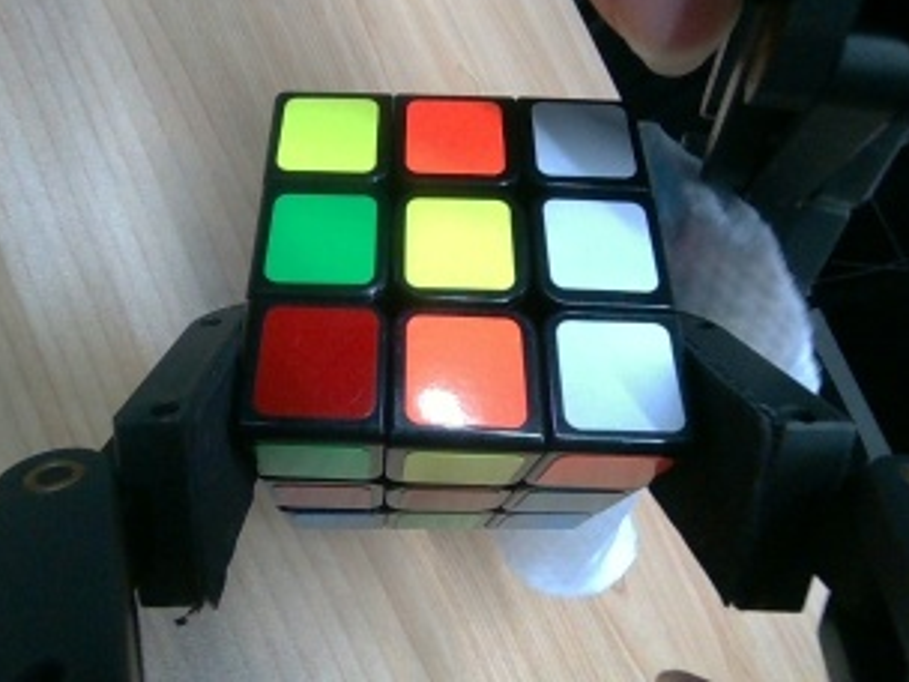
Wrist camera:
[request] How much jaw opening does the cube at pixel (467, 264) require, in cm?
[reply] 4.8cm
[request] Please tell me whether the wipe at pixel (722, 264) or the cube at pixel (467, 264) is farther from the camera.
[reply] the wipe
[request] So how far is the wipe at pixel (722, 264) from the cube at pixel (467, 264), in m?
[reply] 0.053m
